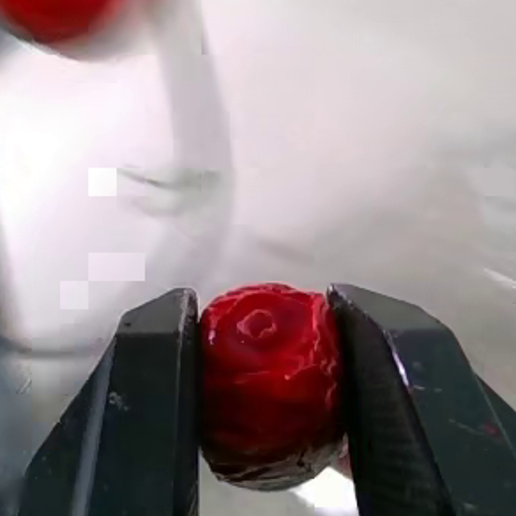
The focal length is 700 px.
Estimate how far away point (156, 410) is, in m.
0.07
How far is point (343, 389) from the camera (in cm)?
8.6
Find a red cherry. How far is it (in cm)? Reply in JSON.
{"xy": [269, 336], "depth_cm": 8.6}
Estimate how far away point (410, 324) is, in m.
0.08
